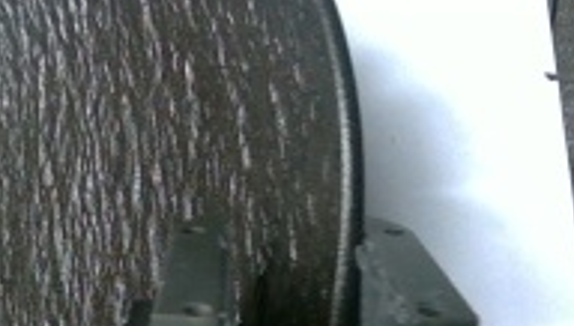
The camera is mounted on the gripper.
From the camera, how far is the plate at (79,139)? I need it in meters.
It's roughly 0.169m from the lens.
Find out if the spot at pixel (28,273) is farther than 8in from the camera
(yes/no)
No.
